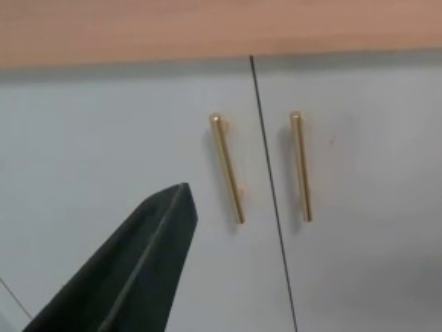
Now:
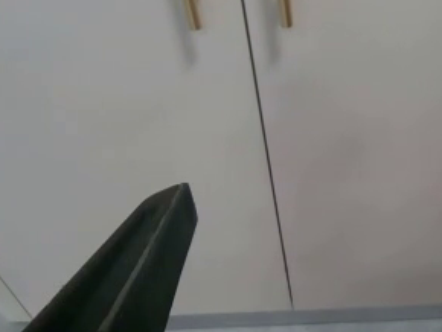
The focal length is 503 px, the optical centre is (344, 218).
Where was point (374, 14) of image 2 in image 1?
[372, 204]
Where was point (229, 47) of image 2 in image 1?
[263, 226]
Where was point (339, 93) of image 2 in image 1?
[345, 249]
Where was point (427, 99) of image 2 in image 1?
[413, 251]
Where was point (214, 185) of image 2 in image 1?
[246, 306]
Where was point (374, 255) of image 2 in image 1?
out of view
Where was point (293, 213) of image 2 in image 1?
[308, 322]
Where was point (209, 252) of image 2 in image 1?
out of view
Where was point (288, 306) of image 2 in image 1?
out of view
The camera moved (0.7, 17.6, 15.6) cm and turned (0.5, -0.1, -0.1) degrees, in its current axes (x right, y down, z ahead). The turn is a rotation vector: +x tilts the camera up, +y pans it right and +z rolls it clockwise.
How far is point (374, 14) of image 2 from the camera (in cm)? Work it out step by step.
In image 1: (372, 204)
Lens distortion: small
Corrected for the turn = (372, 204) rotated by (-0.5, 0.1, 0.1) degrees = (373, 208)
Parallax in y = 208 - 14 = 194 px
Pixels from centre = 208 - 218 = -10 px
Depth = (focal length · move down - pixels from centre · move ahead) / parallax = (503 · 17.6 - (-10) · 15.6) / 194 = (8852.8 - (-156)) / 194 = 9008.8 / 194 = 46.4 cm
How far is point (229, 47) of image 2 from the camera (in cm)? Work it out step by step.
In image 1: (263, 226)
Lens distortion: small
Corrected for the turn = (263, 226) rotated by (-0.5, 0.1, 0.1) degrees = (264, 230)
Parallax in y = 230 - 47 = 183 px
Pixels from centre = 230 - 218 = 12 px
Depth = (focal length · move down - pixels from centre · move ahead) / parallax = (503 · 17.6 - 12 · 15.6) / 183 = (8852.8 - 187.2) / 183 = 8665.6 / 183 = 47.4 cm
